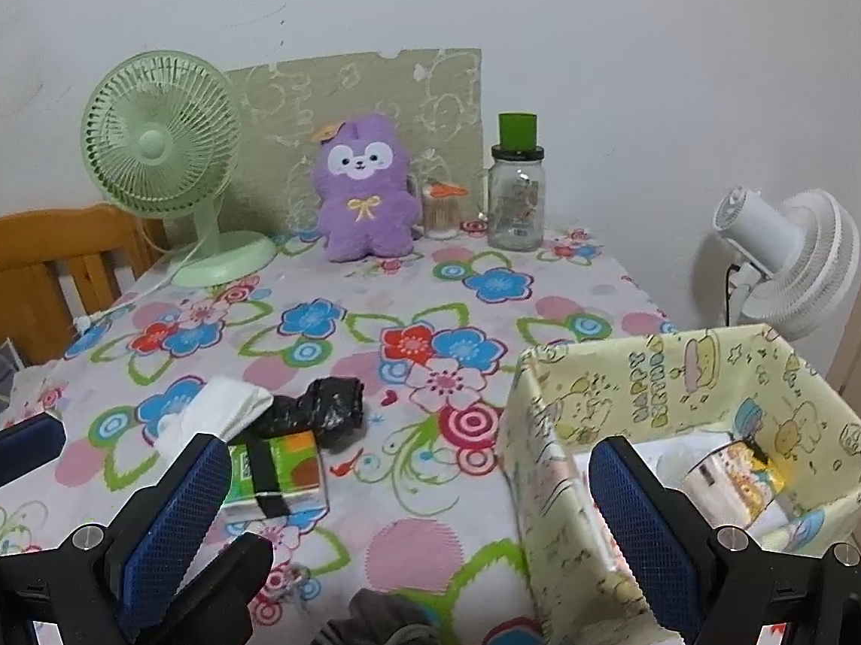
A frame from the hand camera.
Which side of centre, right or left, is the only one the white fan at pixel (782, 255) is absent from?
Left.
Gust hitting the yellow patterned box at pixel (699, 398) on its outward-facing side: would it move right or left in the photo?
Left.
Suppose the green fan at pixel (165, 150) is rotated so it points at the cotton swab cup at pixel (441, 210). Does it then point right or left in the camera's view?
Right.
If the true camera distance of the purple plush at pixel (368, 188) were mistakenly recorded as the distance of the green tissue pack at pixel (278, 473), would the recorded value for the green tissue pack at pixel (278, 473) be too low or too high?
Too high.
